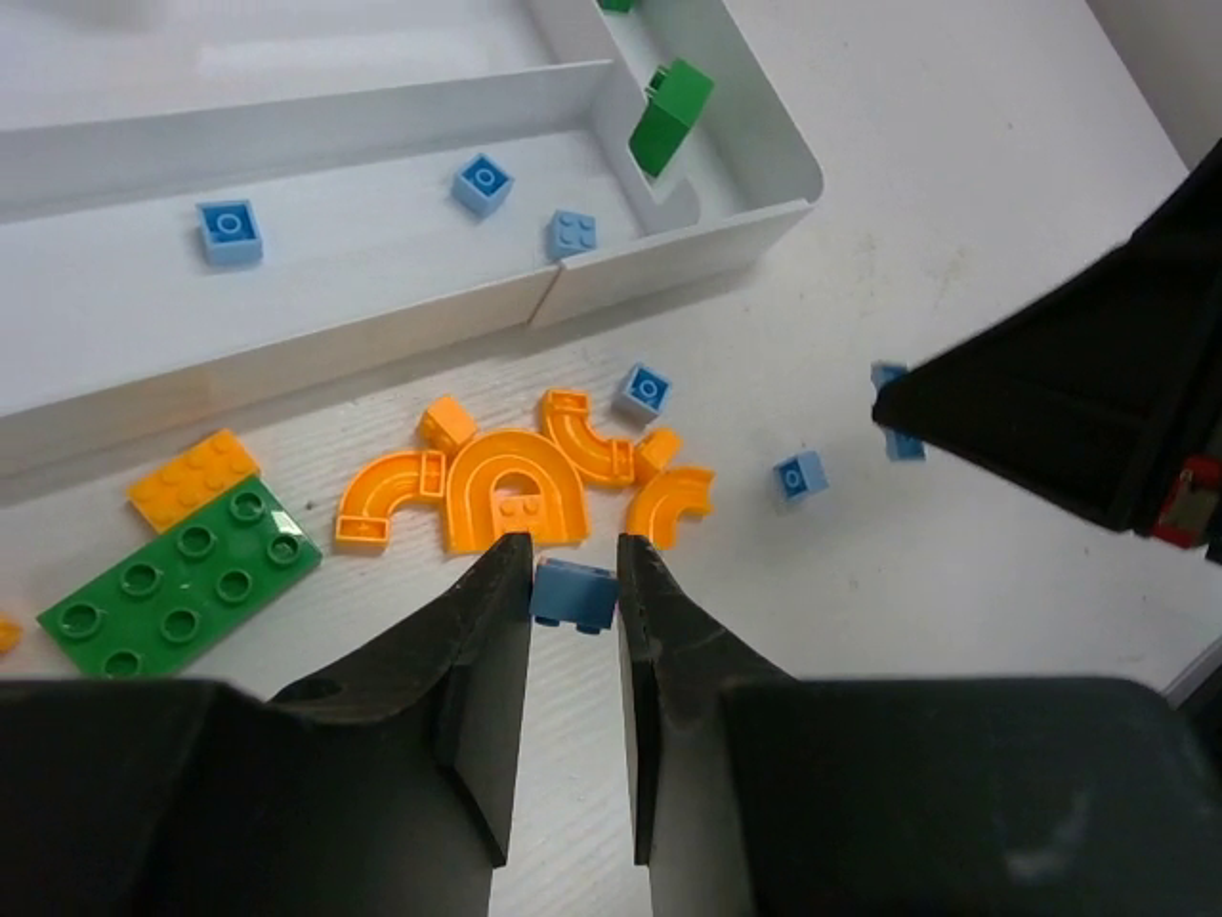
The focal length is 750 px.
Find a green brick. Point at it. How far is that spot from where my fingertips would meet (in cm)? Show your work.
Where the fingertips would meet: pixel (585, 550), depth ≈ 14.9 cm
Green brick: pixel (669, 115), depth ≈ 29.4 cm
Forward = object depth − fingertip depth = 29.4 − 14.9 = 14.5 cm
Right of the fingertips ≈ 2.7 cm
Down from the fingertips ≈ -15.6 cm
Total distance = √(forward² + right² + down²) = √(14.5² + 2.7² + (-15.6)²) = 21.5 cm
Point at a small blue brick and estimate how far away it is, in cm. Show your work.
Position in the image: (575, 598)
Opposite edges: (568, 622), (579, 564)
Size in the image = √((579 − 568)² + (622 − 564)²) = 59 px
Real size ≈ 1.1 cm
Depth = focal length × real size / size in the image = 750 × 1.1 / 59 = 14.0 cm
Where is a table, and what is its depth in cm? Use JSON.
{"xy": [917, 633], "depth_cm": 30.8}
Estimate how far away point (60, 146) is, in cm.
20.7
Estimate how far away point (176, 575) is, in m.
0.200
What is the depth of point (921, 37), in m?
0.450
